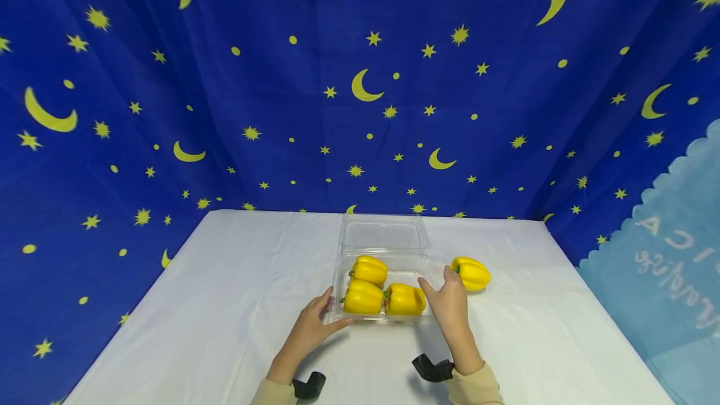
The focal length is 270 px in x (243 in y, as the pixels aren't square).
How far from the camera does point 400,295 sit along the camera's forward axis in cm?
52.1

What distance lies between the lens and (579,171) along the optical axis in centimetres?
70.2

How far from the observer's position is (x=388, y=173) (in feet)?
2.34

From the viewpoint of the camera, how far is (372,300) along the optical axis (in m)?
0.52

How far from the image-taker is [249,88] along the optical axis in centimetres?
54.5

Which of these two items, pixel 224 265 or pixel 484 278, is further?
pixel 224 265

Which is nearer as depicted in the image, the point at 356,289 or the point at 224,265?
the point at 356,289

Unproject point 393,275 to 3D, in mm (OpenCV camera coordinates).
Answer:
(75, 193, 632)

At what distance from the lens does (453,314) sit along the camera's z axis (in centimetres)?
41.2

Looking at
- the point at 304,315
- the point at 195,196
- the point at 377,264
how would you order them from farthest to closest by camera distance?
the point at 195,196 → the point at 377,264 → the point at 304,315

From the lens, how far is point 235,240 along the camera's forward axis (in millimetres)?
715

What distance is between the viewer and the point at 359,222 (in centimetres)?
77.3

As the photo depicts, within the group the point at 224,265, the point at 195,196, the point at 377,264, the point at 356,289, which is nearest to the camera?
the point at 356,289

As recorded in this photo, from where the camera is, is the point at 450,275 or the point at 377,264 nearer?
the point at 450,275

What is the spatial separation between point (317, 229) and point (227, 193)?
11.34 inches

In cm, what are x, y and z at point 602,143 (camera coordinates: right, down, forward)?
(58.5, -16.0, 64.7)

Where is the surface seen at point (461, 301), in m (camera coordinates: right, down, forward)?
(0.161, 0.178, 0.431)

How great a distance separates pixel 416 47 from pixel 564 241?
67.7cm

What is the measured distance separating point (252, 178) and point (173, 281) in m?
0.32

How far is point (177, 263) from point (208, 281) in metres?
0.11

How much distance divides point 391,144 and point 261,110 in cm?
31.0

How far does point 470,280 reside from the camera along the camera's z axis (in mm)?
576

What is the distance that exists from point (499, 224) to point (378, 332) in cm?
50.5
